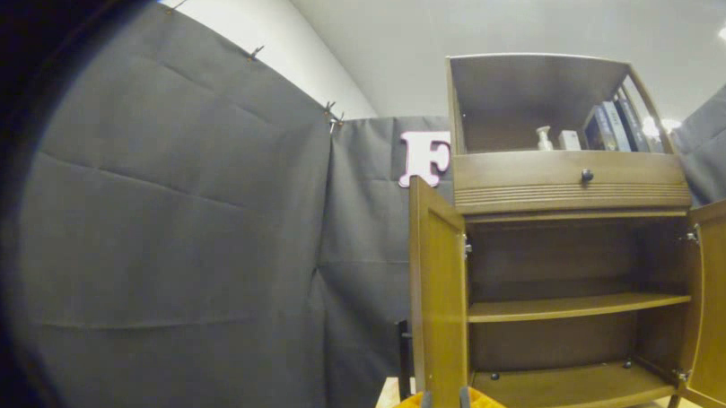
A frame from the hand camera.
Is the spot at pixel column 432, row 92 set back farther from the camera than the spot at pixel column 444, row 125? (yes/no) yes
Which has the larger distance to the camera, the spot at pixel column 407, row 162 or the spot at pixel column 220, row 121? The spot at pixel column 407, row 162.
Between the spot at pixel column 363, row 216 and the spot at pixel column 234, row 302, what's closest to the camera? Pretty sure it's the spot at pixel column 234, row 302.
